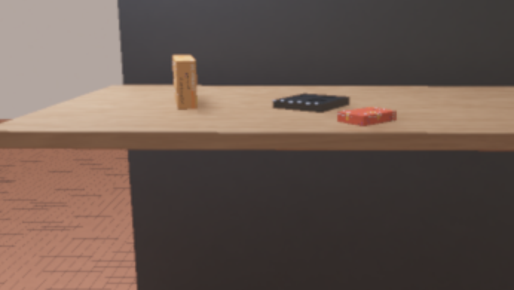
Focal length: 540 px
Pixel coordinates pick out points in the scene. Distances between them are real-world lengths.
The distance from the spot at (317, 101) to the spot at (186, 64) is 265mm.
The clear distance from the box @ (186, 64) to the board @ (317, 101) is 150mm.
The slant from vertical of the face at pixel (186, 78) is 0 degrees.
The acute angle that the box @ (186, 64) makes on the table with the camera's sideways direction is 80 degrees.
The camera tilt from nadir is 77 degrees.
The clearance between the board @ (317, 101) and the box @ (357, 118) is 85mm.
